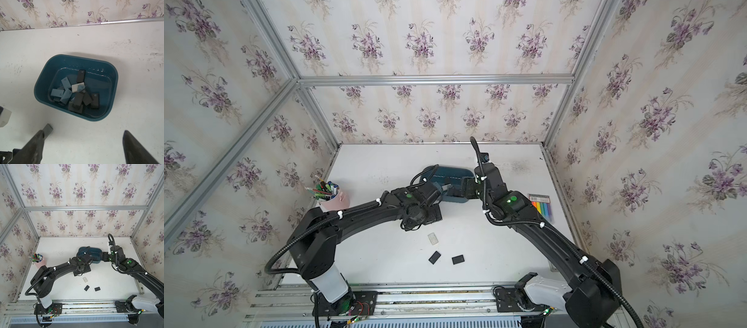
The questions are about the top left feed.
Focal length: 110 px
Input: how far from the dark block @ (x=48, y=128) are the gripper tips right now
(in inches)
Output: 10.9
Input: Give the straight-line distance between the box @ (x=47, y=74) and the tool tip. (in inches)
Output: 12.6
